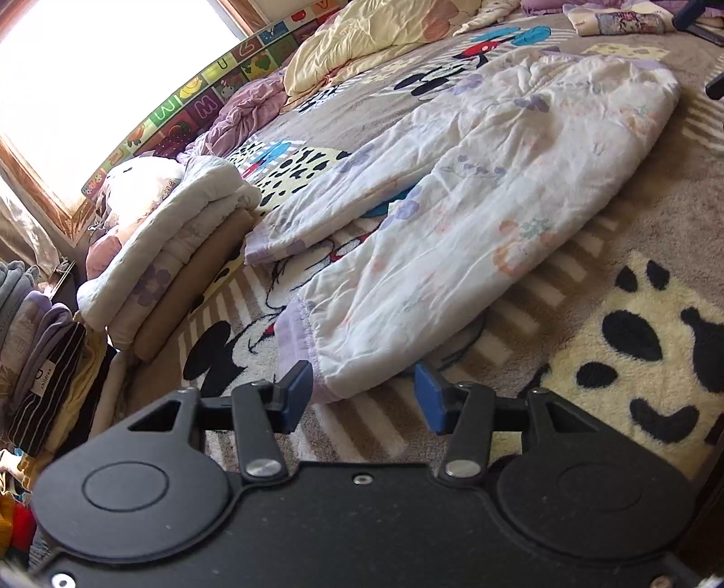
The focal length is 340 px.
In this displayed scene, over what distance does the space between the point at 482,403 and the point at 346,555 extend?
0.197ft

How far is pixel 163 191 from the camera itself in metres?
0.902

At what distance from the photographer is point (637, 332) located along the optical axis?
12.7cm

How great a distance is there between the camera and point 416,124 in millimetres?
347

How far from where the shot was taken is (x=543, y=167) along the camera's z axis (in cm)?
19.7

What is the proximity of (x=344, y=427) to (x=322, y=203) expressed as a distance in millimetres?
222

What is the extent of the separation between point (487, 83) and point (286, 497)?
1.411ft

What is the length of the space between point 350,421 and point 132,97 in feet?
6.309

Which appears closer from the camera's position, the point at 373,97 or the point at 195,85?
the point at 373,97

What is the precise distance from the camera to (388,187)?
289 millimetres

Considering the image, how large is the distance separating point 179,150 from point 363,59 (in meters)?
0.862

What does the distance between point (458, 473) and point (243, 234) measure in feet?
1.424

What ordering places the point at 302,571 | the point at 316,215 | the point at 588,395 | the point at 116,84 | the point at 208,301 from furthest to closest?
the point at 116,84
the point at 208,301
the point at 316,215
the point at 588,395
the point at 302,571

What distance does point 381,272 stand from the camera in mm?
213

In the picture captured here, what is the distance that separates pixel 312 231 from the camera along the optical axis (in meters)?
0.306

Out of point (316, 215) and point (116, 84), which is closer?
point (316, 215)

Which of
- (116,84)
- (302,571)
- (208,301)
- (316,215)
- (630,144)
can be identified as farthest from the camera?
(116,84)

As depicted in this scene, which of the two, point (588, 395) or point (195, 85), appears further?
point (195, 85)

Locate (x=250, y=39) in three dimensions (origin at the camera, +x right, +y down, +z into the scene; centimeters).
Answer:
(-57.6, -128.4, 128.8)

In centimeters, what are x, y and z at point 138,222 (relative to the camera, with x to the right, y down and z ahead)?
(-73.6, -22.3, 90.6)

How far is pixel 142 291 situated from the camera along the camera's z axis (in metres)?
0.356

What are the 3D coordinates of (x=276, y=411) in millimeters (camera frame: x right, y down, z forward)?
(-26, 36, 94)

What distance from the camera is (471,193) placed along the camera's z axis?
21.5 centimetres
